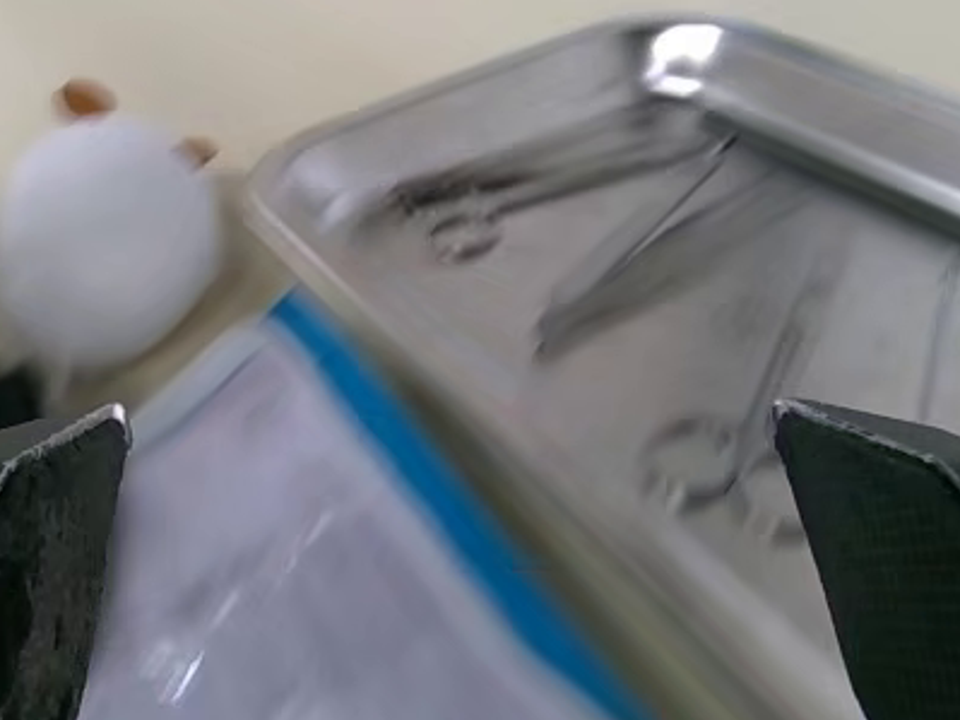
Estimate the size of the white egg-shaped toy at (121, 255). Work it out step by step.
True size ≈ 6.4 cm
Opposite edges: (23, 157), (181, 315)
Size in pixels = sqrt((181 - 23)^2 + (315 - 157)^2) = 223 px
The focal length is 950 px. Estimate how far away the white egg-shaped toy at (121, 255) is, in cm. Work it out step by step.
Distance from the camera = focal length * true size / size in pixels = 950 * 6.4 / 223 = 27.3 cm
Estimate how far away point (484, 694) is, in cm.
16.0
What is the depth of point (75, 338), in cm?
25.5
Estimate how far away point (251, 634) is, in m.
0.182
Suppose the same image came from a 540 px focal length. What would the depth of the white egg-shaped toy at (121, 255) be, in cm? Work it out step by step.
Distance from the camera = focal length * true size / size in pixels = 540 * 6.4 / 223 = 15.5 cm
